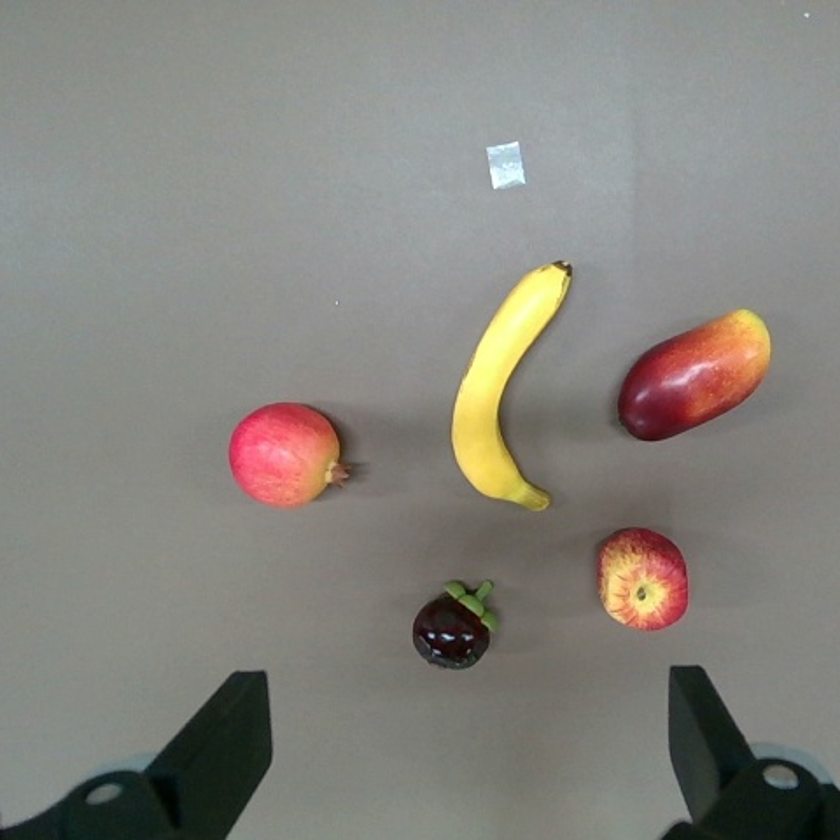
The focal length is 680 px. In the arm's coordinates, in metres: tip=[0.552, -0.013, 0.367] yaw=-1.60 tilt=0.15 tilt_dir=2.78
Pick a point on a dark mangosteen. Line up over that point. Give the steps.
Dark mangosteen: at (454, 627)
Where the gripper would land: (526, 395)
Error right in the image ≈ -0.057 m
Error up in the image ≈ -0.171 m
Image right, in the arm's axes = (cos(yaw), sin(yaw)) = (cos(-1.60), sin(-1.60)) = (-0.029, -1.000)
Image up, in the arm's axes = (-sin(yaw), cos(yaw)) = (1.000, -0.029)
Move = error right × image right + error up × image up = -0.057 × (-0.029, -1.000) + (-0.171) × (1.000, -0.029) = (-0.169, 0.062) m
New position = tip + move = (0.552, -0.013) + (-0.169, 0.062) = (0.383, 0.049) m
Distance to move = √((-0.169)² + 0.062²) = 0.180 m
Lined up already (within 0.02 m)? 0.180 ≥ 0.02, so no
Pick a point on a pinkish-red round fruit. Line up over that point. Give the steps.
Pinkish-red round fruit: at (286, 452)
Where the gripper would land: (526, 395)
Error right in the image ≈ -0.167 m
Error up in the image ≈ -0.025 m
Image right, in the arm's axes = (cos(yaw), sin(yaw)) = (cos(-1.60), sin(-1.60)) = (-0.029, -1.000)
Image up, in the arm's axes = (-sin(yaw), cos(yaw)) = (1.000, -0.029)
Move = error right × image right + error up × image up = -0.167 × (-0.029, -1.000) + (-0.025) × (1.000, -0.029) = (-0.020, 0.168) m
New position = tip + move = (0.552, -0.013) + (-0.020, 0.168) = (0.532, 0.155) m
Distance to move = √((-0.020)² + 0.168²) = 0.169 m
Lined up already (within 0.02 m)? 0.169 ≥ 0.02, so no
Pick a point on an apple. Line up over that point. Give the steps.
Apple: at (643, 580)
Where the gripper would land: (526, 395)
Error right in the image ≈ 0.085 m
Error up in the image ≈ -0.127 m
Image right, in the arm's axes = (cos(yaw), sin(yaw)) = (cos(-1.60), sin(-1.60)) = (-0.029, -1.000)
Image up, in the arm's axes = (-sin(yaw), cos(yaw)) = (1.000, -0.029)
Move = error right × image right + error up × image up = 0.085 × (-0.029, -1.000) + (-0.127) × (1.000, -0.029) = (-0.129, -0.081) m
New position = tip + move = (0.552, -0.013) + (-0.129, -0.081) = (0.423, -0.094) m
Distance to move = √((-0.129)² + (-0.081)²) = 0.152 m
Lined up already (within 0.02 m)? 0.152 ≥ 0.02, so no
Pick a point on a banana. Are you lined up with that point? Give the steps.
Banana: at (496, 385)
Where the gripper would land: (526, 395)
Error right in the image ≈ -0.020 m
Error up in the image ≈ 0.014 m
Image right, in the arm's axes = (cos(yaw), sin(yaw)) = (cos(-1.60), sin(-1.60)) = (-0.029, -1.000)
Image up, in the arm's axes = (-sin(yaw), cos(yaw)) = (1.000, -0.029)
Move = error right × image right + error up × image up = -0.020 × (-0.029, -1.000) + 0.014 × (1.000, -0.029) = (0.015, 0.020) m
New position = tip + move = (0.552, -0.013) + (0.015, 0.020) = (0.567, 0.007) m
Distance to move = √(0.015² + 0.020²) = 0.025 m
Lined up (within 0.02 m)? 0.025 ≥ 0.02, so no
